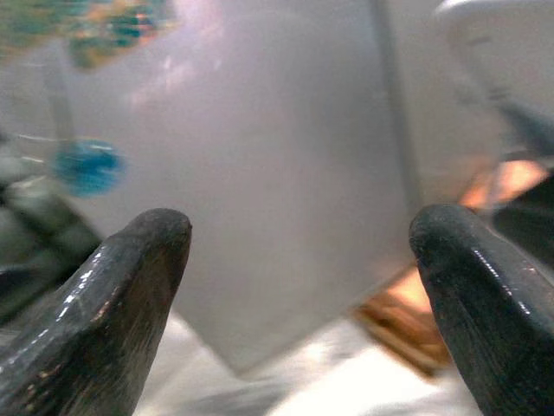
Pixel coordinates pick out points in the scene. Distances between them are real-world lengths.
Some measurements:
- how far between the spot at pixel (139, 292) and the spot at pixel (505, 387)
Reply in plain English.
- roughly 2.8 inches
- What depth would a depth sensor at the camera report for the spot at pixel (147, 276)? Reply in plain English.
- Around 2.8 inches.
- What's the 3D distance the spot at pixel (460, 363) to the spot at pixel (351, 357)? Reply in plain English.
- The distance is about 33.7 inches.
